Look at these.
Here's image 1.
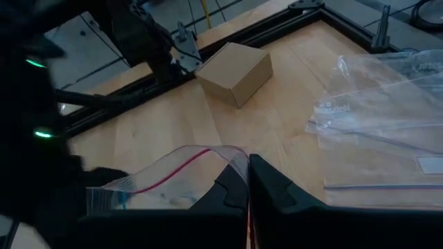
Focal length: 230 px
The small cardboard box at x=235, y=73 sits 39.8 cm from the camera.
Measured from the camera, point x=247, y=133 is 37.6 cm away.
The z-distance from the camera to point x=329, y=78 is 38.5 cm.
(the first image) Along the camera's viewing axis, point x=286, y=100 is 38.9 cm out.
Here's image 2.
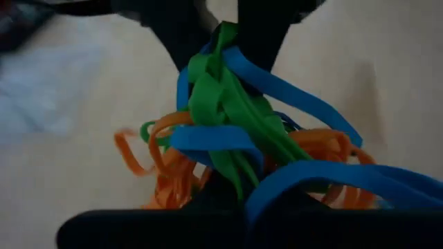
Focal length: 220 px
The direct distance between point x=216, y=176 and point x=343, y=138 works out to 5.5 cm.
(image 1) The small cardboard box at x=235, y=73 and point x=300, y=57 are 14.7 cm apart.
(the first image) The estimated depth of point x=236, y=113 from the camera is 41.0 cm.
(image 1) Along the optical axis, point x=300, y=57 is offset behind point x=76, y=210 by 28.7 cm.
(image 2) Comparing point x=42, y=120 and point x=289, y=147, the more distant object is point x=42, y=120.
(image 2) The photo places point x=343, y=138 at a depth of 9.2 cm.
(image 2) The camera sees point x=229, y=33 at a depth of 8.9 cm.
